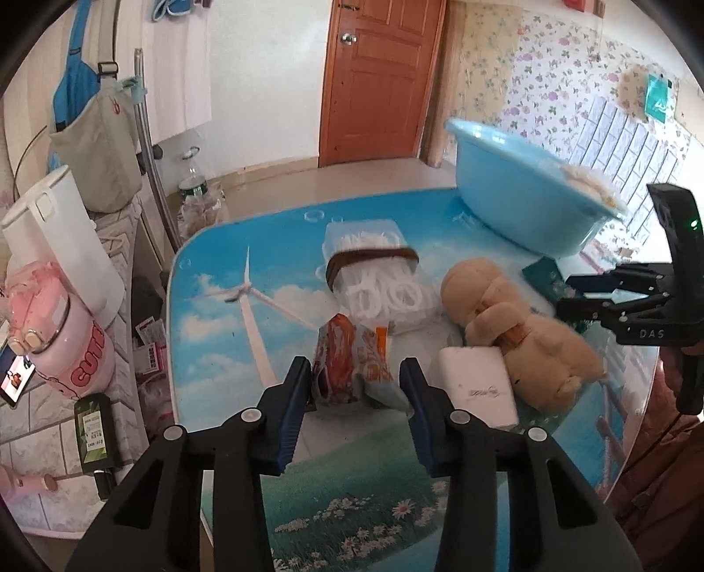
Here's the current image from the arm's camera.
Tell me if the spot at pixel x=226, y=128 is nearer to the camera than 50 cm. no
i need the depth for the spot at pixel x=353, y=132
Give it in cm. 156 cm
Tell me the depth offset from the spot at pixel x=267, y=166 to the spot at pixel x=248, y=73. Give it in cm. -46 cm
